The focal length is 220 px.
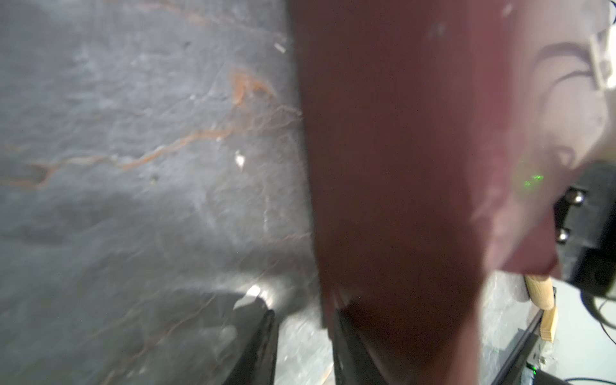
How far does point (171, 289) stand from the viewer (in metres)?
0.076

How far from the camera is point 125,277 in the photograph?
0.226 feet

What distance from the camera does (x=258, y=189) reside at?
0.094 meters

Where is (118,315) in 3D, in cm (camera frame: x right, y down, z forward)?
(-5.9, 3.6, 6.8)

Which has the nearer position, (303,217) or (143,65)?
(143,65)

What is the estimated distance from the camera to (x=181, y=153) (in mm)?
77

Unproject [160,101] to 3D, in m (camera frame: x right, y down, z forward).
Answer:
(-0.050, -0.030, 0.074)

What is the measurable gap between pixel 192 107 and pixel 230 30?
0.113 ft

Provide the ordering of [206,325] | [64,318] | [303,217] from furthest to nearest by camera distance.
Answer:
[303,217]
[206,325]
[64,318]

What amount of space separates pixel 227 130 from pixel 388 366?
0.102 metres

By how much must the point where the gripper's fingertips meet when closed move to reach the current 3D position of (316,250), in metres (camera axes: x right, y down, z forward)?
(0.005, -0.024, 0.016)

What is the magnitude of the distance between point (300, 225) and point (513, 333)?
42.0 cm

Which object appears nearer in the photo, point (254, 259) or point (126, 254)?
point (126, 254)

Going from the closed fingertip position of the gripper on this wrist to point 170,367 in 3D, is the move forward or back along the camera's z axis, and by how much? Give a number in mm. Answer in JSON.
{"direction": "back", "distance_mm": 19}

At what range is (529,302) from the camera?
1.216ft

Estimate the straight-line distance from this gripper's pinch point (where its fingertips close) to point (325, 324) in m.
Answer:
0.026

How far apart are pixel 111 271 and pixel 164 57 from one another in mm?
68

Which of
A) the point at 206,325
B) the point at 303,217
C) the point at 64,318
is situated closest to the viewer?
the point at 64,318

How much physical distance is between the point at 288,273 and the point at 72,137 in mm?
88

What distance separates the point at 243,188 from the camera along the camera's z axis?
9.0 centimetres

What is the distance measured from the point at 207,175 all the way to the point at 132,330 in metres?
0.053

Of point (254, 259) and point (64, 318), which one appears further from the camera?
point (254, 259)

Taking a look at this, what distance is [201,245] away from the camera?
0.267 feet

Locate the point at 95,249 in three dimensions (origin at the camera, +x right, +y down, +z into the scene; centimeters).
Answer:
(-6.4, 1.5, 6.5)

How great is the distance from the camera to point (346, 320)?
84mm

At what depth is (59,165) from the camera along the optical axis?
0.061 m

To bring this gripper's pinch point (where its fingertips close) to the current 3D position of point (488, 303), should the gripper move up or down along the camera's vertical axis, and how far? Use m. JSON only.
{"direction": "down", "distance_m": 0.070}
